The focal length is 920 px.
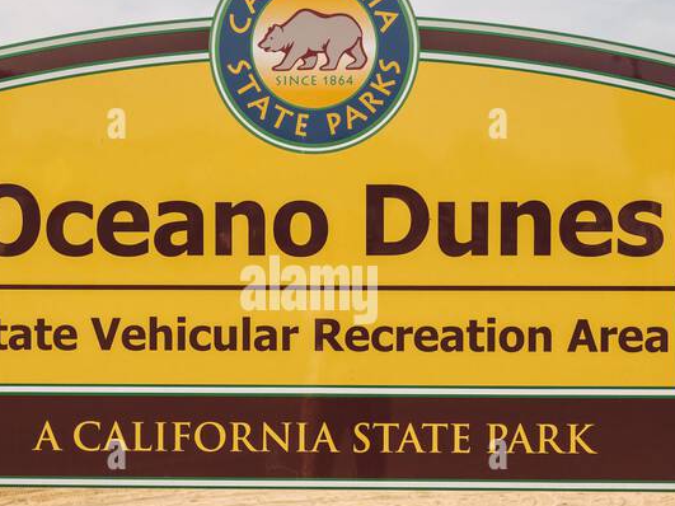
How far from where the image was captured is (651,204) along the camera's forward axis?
3.66 meters

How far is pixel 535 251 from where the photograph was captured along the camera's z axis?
3.68 m

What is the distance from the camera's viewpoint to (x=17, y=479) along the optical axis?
349 cm

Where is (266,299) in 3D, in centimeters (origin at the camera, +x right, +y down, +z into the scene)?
(-28, 18, 360)

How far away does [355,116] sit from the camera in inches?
145

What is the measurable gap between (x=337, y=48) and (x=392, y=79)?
244mm

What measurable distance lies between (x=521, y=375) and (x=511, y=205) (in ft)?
2.21

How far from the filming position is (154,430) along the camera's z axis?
3.52 m

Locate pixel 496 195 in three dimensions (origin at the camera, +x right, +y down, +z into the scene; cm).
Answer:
(63, -22, 369)

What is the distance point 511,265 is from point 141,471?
65.5 inches

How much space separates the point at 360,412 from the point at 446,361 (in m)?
0.40

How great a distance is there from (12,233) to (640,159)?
2.49m

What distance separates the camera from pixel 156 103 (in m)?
3.71

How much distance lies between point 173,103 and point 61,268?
79 centimetres

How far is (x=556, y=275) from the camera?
366 cm

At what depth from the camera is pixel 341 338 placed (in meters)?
3.59

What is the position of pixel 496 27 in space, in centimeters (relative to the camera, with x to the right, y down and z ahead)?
(63, -88, 378)

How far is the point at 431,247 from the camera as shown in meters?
3.66
